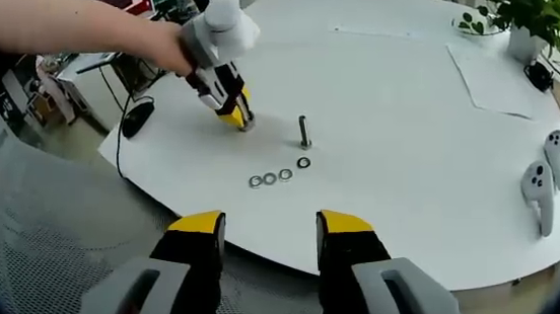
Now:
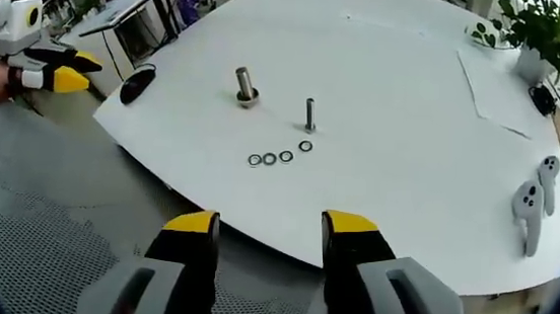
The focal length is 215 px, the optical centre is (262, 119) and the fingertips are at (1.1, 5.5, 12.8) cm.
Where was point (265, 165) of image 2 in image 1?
[265, 185]
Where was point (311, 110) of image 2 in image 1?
[305, 127]
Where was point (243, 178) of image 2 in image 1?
[247, 200]
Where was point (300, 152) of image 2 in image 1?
[299, 169]
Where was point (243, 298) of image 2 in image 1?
[249, 312]
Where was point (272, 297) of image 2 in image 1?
[278, 311]
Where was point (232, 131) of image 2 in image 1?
[232, 156]
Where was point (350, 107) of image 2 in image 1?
[344, 119]
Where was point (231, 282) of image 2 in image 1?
[238, 296]
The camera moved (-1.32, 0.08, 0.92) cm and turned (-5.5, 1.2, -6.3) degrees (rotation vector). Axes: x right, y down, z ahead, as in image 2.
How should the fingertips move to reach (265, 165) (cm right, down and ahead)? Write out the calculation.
In image 1: (265, 185)
Lens distortion: small
With the camera's turn undone = (265, 185) rotated by (5.5, -1.2, 6.3) degrees = (255, 163)
Parallax in x = 255 - 265 = -10 px
Pixels from centre = 255 - 262 = -7 px
Depth = (focal length * move right - pixels from centre * move ahead) / parallax = (215 * (-1.32) - (-7) * 0.92) / (-10) = (-283.8 - (-6.44)) / (-10) = -277.36 / (-10) = 27.7 cm
Right of the camera = (x - centre x) * depth / focal length = (265 - 262) * 27.7 / 215 = 0.4 cm
Down from the camera = (y - centre y) * depth / focal length = (165 - 119) * 27.7 / 215 = 5.9 cm
Offset = (right, down, depth) - fingertips = (0.4, 5.9, 27.7) - (1.1, 5.5, 12.8) = (-0.7, 0.4, 14.9) cm
If I closed now, would that point be between the fingertips? no
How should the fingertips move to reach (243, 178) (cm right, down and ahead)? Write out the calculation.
In image 1: (247, 200)
Lens distortion: small
With the camera's turn undone = (247, 200) rotated by (5.5, -1.2, 6.3) degrees = (236, 175)
Parallax in x = 236 - 243 = -7 px, too small to triangulate
Estimated depth ~ 27.6 cm
Right of the camera ~ -2.4 cm
Down from the camera ~ 7.8 cm
Offset = (right, down, depth) - fingertips = (-2.4, 7.8, 27.6) - (1.1, 5.5, 12.8) = (-3.5, 2.3, 14.8) cm
If I closed now, would that point be between the fingertips? no
